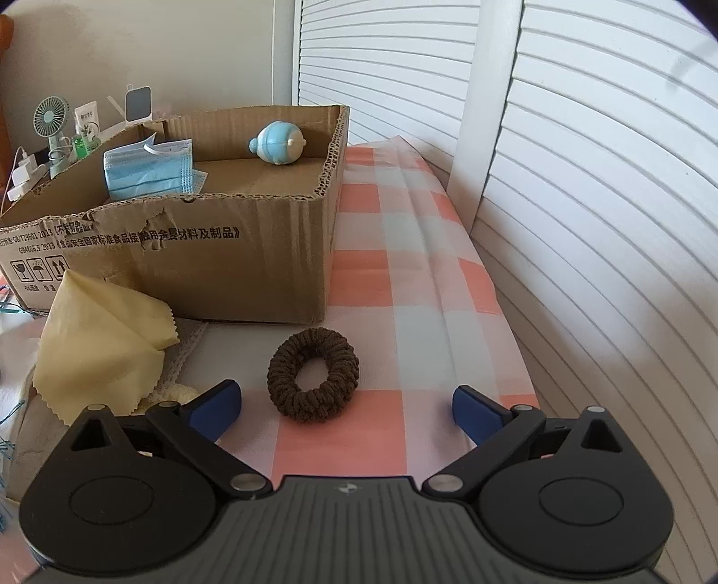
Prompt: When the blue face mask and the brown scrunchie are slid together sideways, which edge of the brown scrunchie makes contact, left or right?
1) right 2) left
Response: 2

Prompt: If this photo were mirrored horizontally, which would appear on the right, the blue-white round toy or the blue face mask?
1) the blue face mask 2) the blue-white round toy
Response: 1

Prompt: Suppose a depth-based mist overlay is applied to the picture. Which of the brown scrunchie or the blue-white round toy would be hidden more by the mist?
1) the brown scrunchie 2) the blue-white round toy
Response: 2

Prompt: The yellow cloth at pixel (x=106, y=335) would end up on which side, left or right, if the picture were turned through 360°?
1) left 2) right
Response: 1

